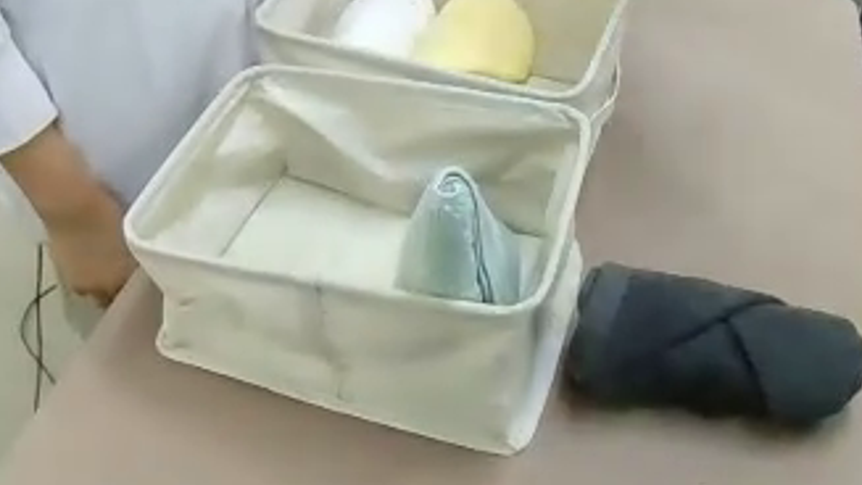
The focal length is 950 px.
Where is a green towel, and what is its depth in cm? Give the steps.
Location: (457, 249)
Edges: (457, 299), (473, 179)
Size in pixels = √((473 - 457)² + (299 - 179)²) = 121 px
True size ≈ 7.4 cm
Distance from the camera = focal length · true size / size in pixels = 950 · 7.4 / 121 = 58.1 cm
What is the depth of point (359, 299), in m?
0.564
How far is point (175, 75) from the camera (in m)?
0.818
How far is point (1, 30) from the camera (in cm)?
69.3
